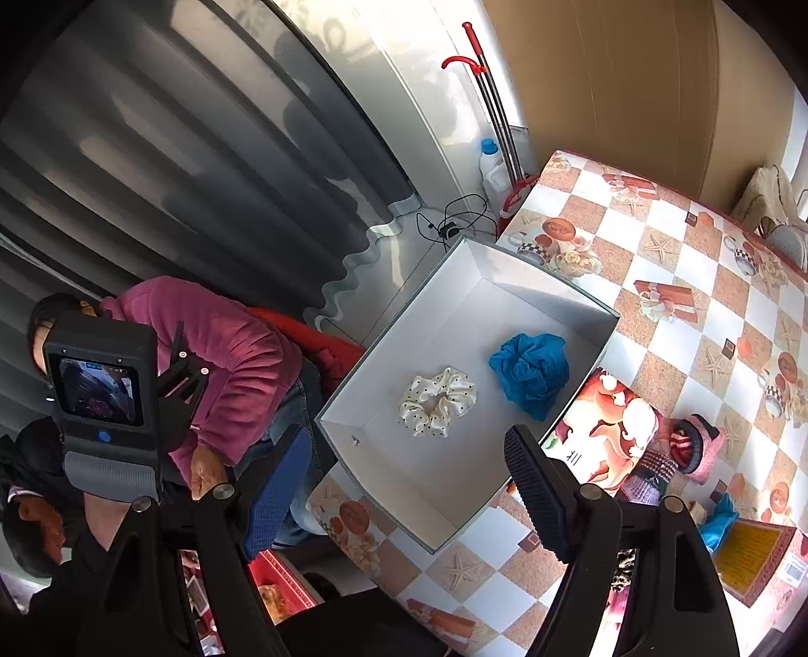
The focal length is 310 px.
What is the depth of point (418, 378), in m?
0.39
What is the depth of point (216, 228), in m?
0.83
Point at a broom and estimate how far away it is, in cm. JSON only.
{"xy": [490, 111], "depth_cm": 63.0}
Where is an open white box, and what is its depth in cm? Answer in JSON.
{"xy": [556, 298], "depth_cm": 31.9}
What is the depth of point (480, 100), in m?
0.86
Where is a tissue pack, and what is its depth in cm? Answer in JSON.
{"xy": [606, 440], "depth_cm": 23.5}
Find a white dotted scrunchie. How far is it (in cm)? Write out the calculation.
Pixel: (437, 401)
Edge pixels: (410, 431), (460, 372)
Span in the image = sqrt((460 - 410)^2 + (431 - 372)^2) = 77 px
Real span: about 9.4 cm
Depth = focal length * real span / span in the image = 310 * 9.4 / 77 = 37.8 cm
